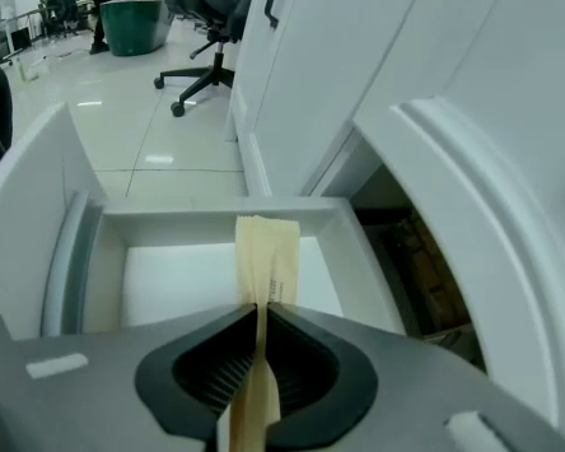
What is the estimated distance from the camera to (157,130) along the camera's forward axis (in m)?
0.646

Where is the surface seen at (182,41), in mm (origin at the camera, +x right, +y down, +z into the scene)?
(-1060, -2040, 1402)

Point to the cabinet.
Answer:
[465, 210]

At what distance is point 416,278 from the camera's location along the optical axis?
46.6cm

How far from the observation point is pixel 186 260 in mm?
168

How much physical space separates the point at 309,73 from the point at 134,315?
0.299 meters

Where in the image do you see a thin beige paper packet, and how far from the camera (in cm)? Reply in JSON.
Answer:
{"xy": [269, 255], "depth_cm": 12.9}

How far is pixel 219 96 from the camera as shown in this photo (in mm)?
892

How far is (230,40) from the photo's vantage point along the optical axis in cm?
65.0

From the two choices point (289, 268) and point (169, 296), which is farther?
point (169, 296)

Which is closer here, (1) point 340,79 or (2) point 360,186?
(1) point 340,79

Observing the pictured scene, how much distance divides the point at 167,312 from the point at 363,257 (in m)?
0.180

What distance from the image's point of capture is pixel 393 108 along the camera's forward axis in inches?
3.82

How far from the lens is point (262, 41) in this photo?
29.8 centimetres

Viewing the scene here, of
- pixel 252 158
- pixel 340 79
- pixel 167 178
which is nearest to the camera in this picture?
pixel 340 79

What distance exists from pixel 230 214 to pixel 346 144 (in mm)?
113

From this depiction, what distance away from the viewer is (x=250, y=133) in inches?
15.37

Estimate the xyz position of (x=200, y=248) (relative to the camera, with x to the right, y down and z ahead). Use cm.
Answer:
(-7.9, 2.3, 17.6)

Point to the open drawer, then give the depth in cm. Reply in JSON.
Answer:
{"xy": [211, 214], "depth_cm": 14.8}

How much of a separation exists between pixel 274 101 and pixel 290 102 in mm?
68
